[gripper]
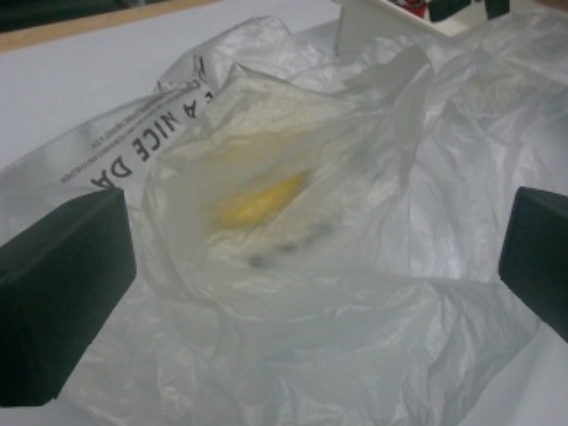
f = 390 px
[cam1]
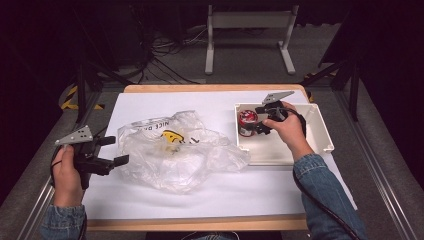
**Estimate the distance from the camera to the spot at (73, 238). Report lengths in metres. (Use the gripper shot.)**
Roughly 0.067m

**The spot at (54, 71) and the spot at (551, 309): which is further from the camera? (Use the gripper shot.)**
The spot at (54, 71)

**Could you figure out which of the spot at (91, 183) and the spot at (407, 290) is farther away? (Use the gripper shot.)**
The spot at (91, 183)

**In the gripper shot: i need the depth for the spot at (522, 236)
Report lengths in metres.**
Roughly 0.081m

